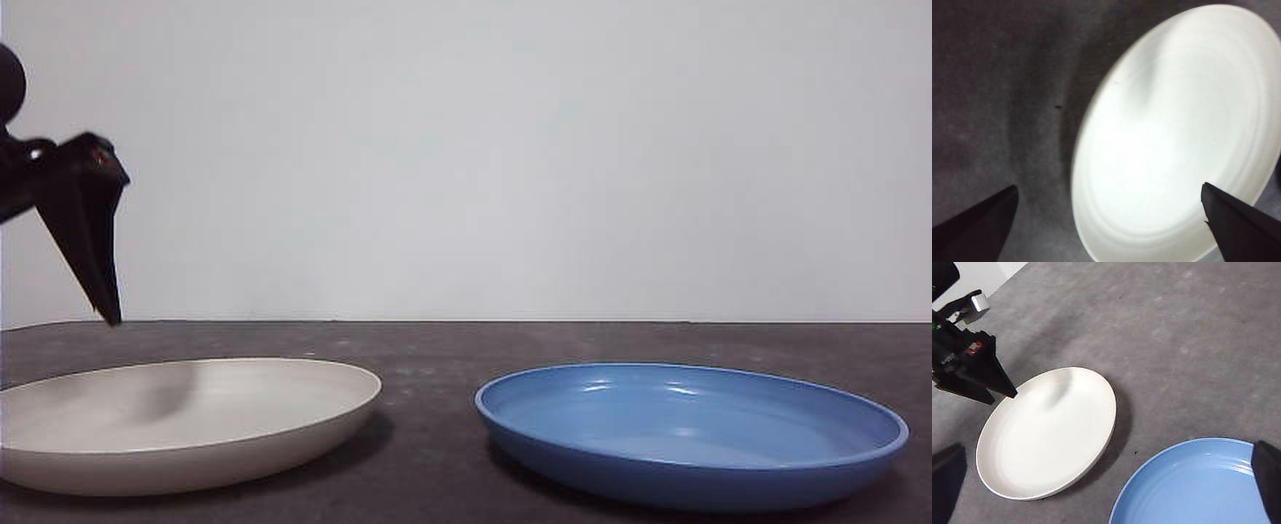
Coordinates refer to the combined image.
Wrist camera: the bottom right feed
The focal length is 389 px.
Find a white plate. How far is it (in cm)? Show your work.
Pixel: (1048, 433)
Edges: (990, 490), (1103, 377)
Apparent size = √((1103 − 990)² + (490 − 377)²) = 160 px
True size ≈ 19.7 cm
Depth = focal length × true size / apparent size = 389 × 19.7 / 160 = 47.9 cm
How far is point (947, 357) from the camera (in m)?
0.46
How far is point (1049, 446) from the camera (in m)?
0.51
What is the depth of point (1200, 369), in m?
0.51
